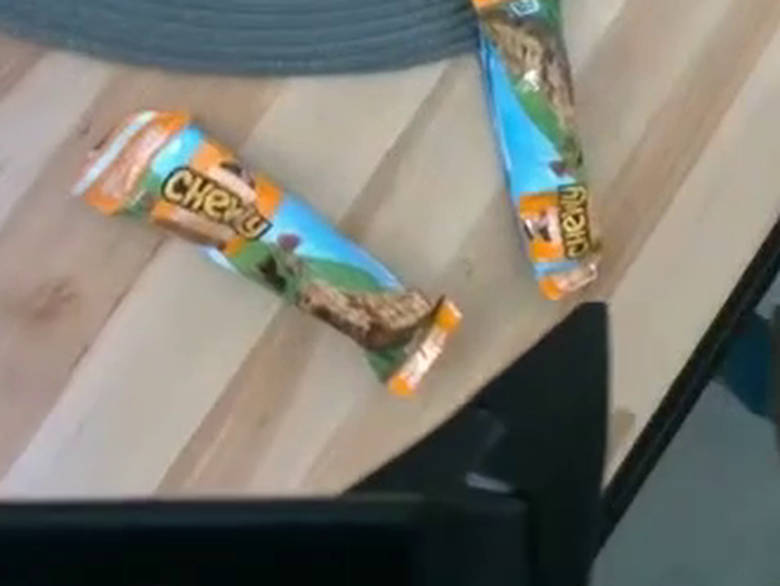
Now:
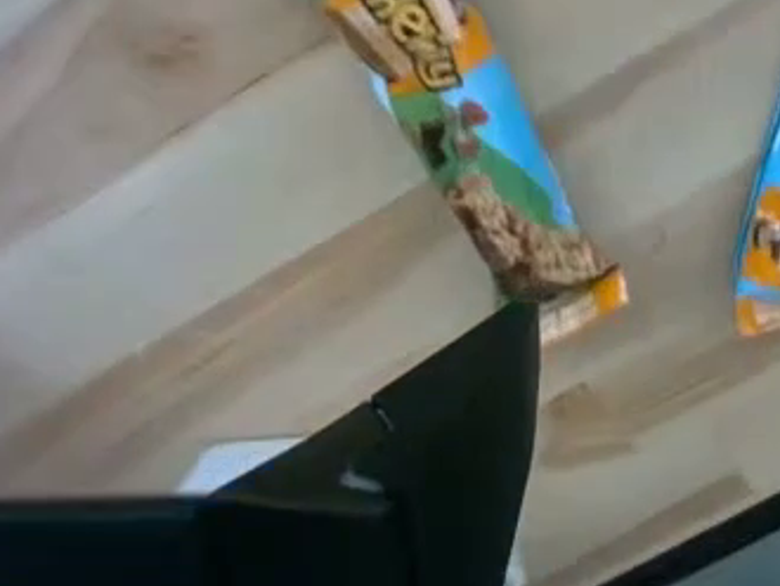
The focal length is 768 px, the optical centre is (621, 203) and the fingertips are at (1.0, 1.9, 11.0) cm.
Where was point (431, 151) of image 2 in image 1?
[273, 281]
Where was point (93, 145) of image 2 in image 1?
[19, 398]
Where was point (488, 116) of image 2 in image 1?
[301, 239]
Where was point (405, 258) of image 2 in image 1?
[292, 365]
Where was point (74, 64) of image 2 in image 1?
out of view
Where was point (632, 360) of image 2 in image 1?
[500, 355]
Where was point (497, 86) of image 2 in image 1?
[299, 215]
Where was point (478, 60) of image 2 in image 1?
[276, 204]
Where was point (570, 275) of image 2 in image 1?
[413, 317]
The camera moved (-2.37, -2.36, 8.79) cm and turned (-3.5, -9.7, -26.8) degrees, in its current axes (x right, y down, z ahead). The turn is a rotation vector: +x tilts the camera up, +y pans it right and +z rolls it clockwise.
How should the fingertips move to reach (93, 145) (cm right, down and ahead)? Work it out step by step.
Match in image 1: (19, 398)
Lens distortion: small
Without the rotation = (19, 398) rotated by (3.5, 9.7, 26.8) degrees = (194, 101)
Parallax in x = 194 - 93 = 101 px
Pixels from centre = 194 - 621 = -427 px
Depth = (focal length * move right - pixels from centre * move ahead) / parallax = (768 * (-2.37) - (-427) * 8.79) / 101 = (-1820.16 - (-3753.33)) / 101 = 1933.17 / 101 = 19.1 cm
Right of the camera ≈ -13.3 cm
Down from the camera ≈ -1.5 cm
From the fingertips = (right, down, depth) - fingertips = (-13.3, -1.5, 19.1) - (1.0, 1.9, 11.0) = (-14.3, -3.4, 8.1) cm
Between the fingers? no
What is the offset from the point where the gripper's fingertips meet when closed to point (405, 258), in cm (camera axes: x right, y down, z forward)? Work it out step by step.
Match in image 1: (292, 365)
Lens distortion: small
Without the rotation = (292, 365) rotated by (3.5, 9.7, 26.8) degrees = (410, 184)
Parallax in y = 184 - 258 = -74 px
Pixels from centre = 184 - 203 = -19 px
Depth = (focal length * move down - pixels from centre * move ahead) / parallax = (768 * (-2.36) - (-19) * 8.79) / (-74) = (-1812.48 - (-167.01)) / (-74) = -1645.47 / (-74) = 22.2 cm
Right of the camera = (x - centre x) * depth / focal length = (405 - 621) * 22.2 / 768 = -6.2 cm
Down from the camera = (y - centre y) * depth / focal length = (258 - 203) * 22.2 / 768 = 1.6 cm
From the fingertips = (right, down, depth) - fingertips = (-6.2, 1.6, 22.2) - (1.0, 1.9, 11.0) = (-7.2, -0.3, 11.2) cm
Between the fingers? no
